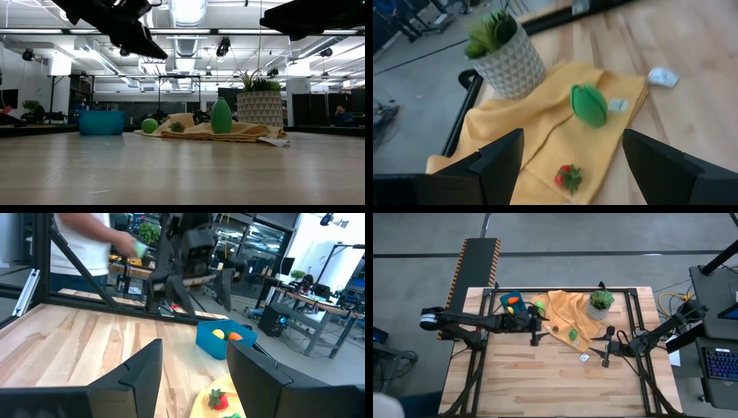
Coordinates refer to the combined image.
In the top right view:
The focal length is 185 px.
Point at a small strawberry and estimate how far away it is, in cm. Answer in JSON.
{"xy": [567, 176], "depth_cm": 25.3}
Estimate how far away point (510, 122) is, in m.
0.35
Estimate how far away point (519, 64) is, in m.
0.37
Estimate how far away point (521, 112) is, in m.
0.34
